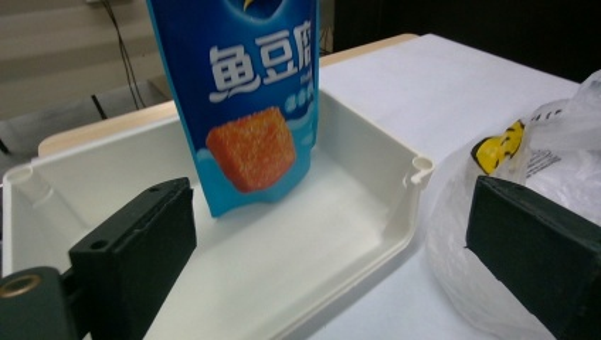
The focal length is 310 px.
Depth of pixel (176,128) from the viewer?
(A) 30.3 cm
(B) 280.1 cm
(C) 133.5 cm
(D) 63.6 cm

A

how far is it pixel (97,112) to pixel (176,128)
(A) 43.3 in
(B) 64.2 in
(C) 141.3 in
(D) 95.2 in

B

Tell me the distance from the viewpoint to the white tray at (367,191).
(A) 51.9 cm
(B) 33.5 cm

B

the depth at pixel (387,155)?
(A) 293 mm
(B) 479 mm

A

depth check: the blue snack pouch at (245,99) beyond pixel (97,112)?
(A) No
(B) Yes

A

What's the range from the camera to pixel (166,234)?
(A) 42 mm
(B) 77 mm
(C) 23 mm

B

